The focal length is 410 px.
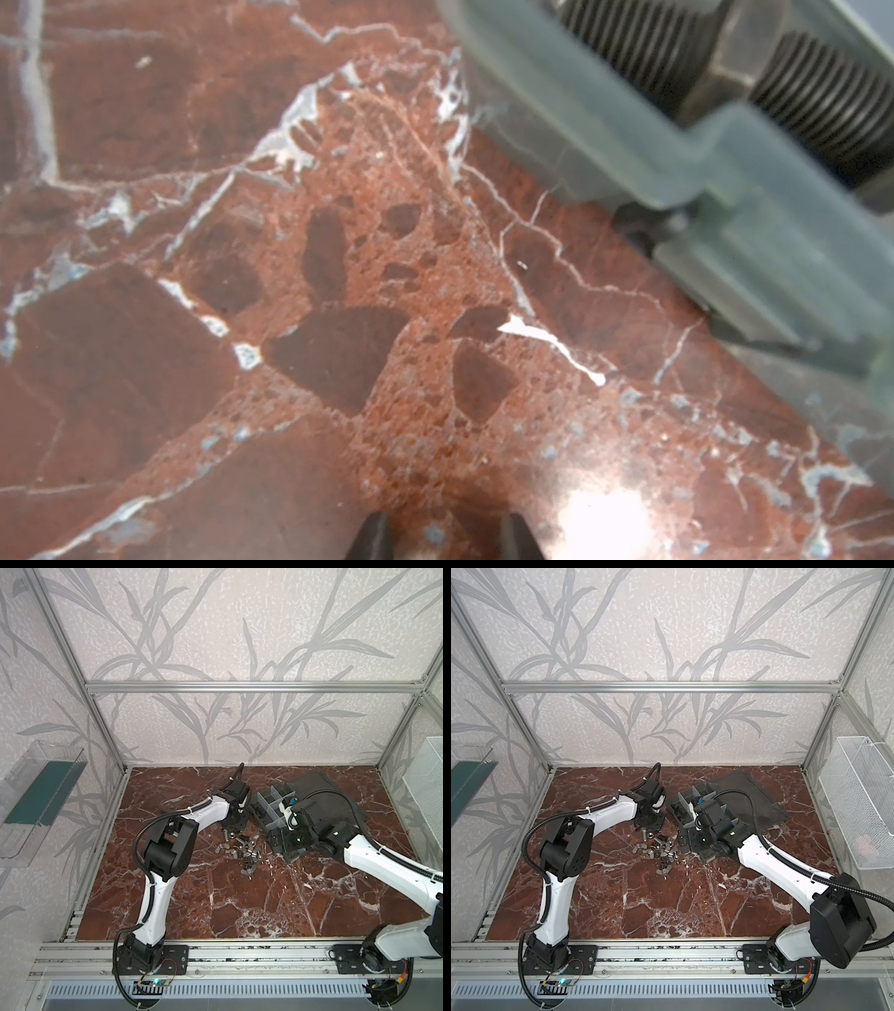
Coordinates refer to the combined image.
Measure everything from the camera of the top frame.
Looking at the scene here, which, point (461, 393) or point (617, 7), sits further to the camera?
point (461, 393)

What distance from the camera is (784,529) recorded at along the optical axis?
0.09m

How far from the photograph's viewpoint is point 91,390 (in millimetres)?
95

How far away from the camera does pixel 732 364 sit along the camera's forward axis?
9.3cm

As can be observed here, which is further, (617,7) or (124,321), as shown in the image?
(124,321)

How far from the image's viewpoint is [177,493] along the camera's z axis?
0.10m

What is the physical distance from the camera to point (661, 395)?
9.3 cm

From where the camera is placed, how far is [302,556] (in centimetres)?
9.6

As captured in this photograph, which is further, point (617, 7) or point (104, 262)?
point (104, 262)

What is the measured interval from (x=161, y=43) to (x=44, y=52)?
0.083 feet

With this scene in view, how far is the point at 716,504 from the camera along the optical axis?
0.09 metres

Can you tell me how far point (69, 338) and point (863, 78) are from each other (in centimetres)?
16.7

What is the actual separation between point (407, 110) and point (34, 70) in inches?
3.16

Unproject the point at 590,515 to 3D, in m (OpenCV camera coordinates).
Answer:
(0.034, 0.053, 0.095)

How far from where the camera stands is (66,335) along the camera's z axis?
9.4 centimetres

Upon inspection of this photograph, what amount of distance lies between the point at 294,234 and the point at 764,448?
0.12 m

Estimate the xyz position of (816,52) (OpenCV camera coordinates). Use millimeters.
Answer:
(65, -37, 73)

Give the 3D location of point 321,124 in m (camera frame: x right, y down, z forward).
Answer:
(-0.027, -0.031, 0.092)

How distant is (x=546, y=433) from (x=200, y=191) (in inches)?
3.67

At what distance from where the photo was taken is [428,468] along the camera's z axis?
0.10 metres

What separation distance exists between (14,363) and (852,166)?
18.2 centimetres
